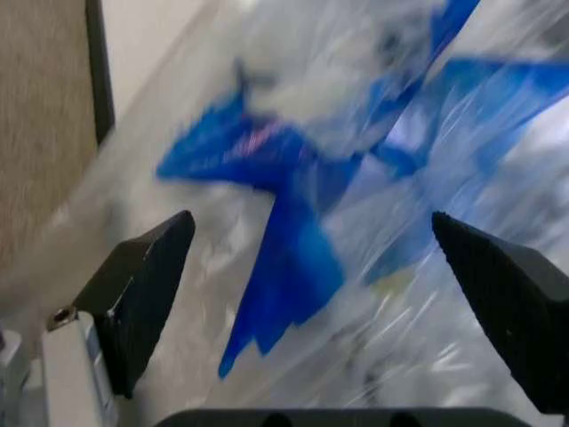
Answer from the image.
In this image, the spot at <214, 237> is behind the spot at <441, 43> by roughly 71mm.
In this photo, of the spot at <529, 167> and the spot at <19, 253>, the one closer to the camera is the spot at <529, 167>.
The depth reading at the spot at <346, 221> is 224mm.
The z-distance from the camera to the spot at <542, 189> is 155mm.
